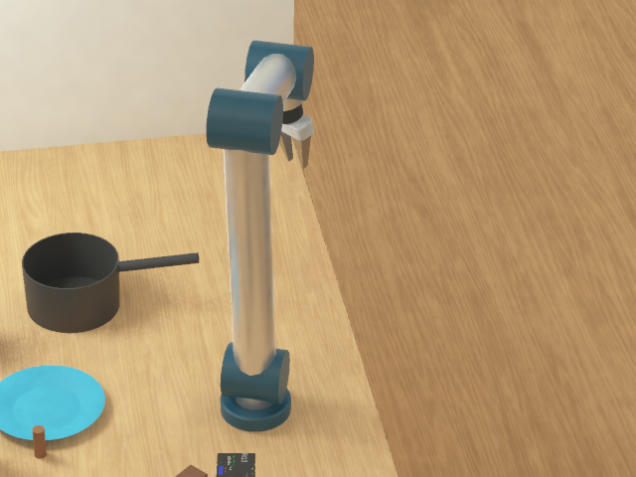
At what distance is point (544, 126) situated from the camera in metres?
6.39

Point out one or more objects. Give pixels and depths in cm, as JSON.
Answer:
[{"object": "plate", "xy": [49, 401], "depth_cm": 429.6}]

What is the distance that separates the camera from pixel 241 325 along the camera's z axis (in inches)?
161.53

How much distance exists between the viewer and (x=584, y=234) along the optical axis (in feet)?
19.52

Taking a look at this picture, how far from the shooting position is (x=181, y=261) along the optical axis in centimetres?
446.7

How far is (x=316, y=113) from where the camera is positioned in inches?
253.49

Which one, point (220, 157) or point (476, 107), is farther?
point (476, 107)

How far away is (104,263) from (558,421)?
1.32 m

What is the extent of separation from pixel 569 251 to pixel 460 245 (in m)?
0.29

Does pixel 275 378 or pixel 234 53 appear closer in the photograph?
pixel 275 378

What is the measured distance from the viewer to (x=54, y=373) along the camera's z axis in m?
4.35

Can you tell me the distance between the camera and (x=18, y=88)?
4.95 meters

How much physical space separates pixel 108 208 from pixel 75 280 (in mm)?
282

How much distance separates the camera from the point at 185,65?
499.0 cm

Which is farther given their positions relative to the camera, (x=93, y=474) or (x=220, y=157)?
(x=220, y=157)

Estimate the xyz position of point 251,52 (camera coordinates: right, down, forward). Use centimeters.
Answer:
(-12.7, -35.9, 419.7)

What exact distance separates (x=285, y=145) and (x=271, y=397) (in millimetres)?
527

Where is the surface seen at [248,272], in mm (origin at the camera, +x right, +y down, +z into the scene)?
(-127, 63, 4009)
